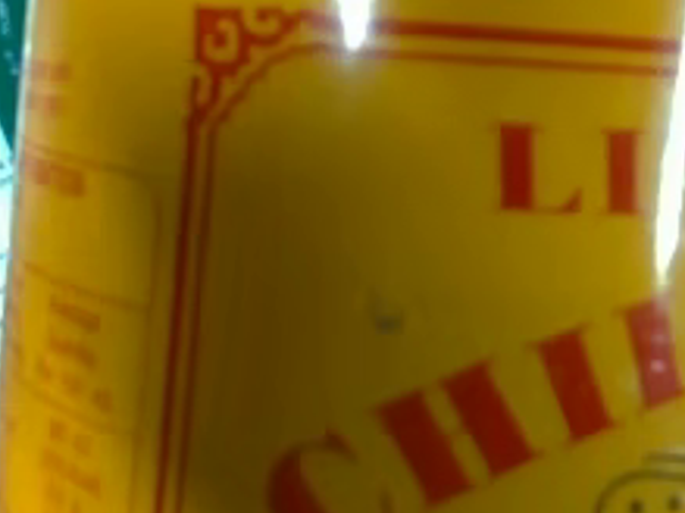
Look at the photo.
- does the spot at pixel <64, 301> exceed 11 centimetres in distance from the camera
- No.
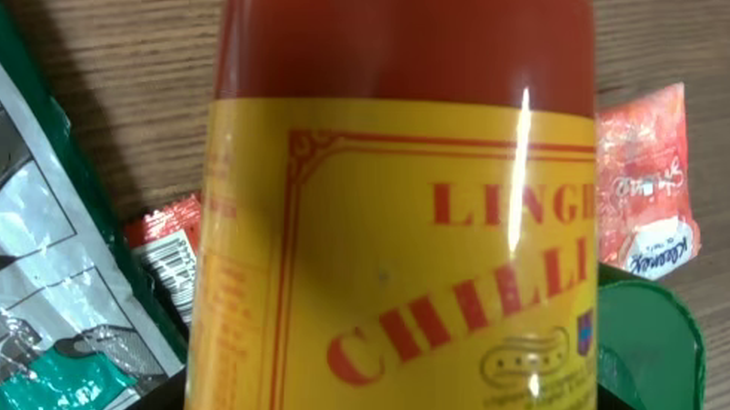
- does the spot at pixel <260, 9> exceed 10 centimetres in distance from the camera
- No.
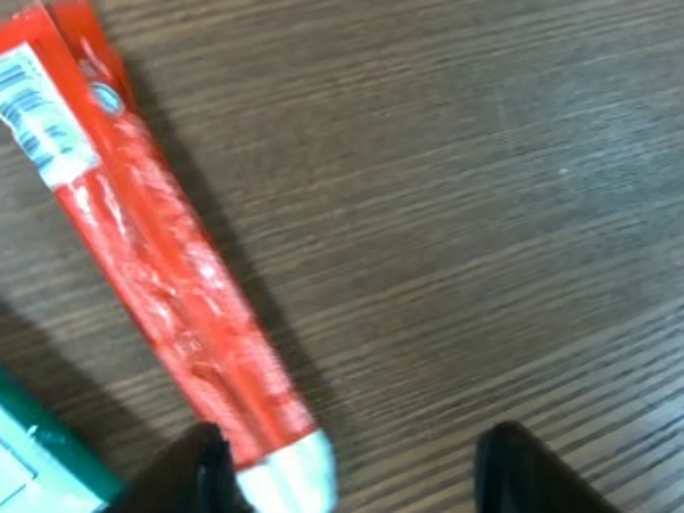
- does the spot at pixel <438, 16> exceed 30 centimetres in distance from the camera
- No.
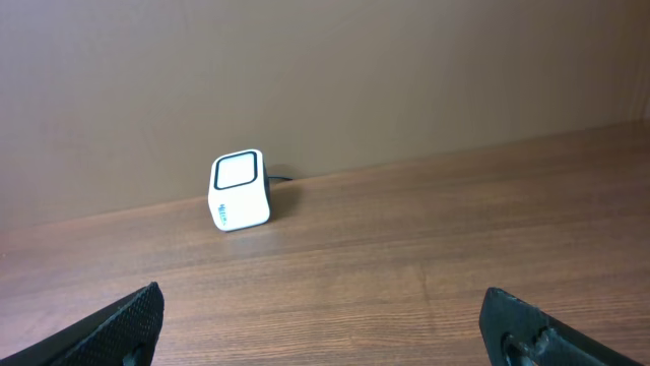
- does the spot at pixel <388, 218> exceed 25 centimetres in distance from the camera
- Yes.
